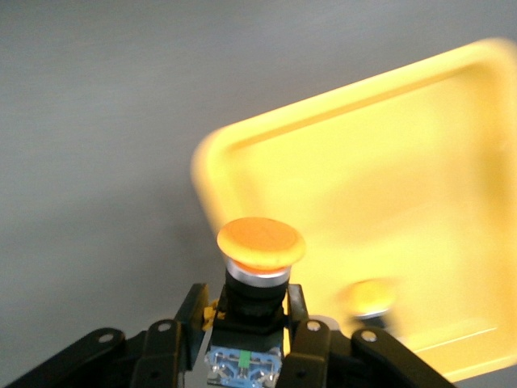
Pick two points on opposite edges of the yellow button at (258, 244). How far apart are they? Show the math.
Actual span ≈ 3.8 cm
Edges: (218, 244), (304, 244)
Apparent span = 304 - 218 = 86 px
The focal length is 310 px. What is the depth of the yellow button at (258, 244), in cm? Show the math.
Distance = focal length × actual span / apparent span = 310 × 3.8 / 86 = 13.7 cm
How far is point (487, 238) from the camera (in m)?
0.311
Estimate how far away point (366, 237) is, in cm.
30.7
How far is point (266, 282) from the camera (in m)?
0.130
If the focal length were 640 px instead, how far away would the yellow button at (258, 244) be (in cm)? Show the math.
Distance = focal length × actual span / apparent span = 640 × 3.8 / 86 = 28.3 cm
